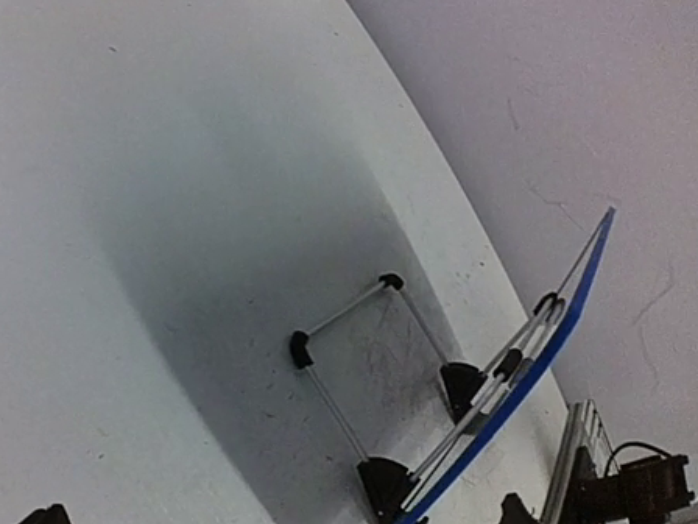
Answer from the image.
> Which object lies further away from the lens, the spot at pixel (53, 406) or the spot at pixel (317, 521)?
The spot at pixel (317, 521)
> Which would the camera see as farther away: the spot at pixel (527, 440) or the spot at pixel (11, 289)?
The spot at pixel (527, 440)
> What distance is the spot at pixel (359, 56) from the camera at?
About 65.4 cm
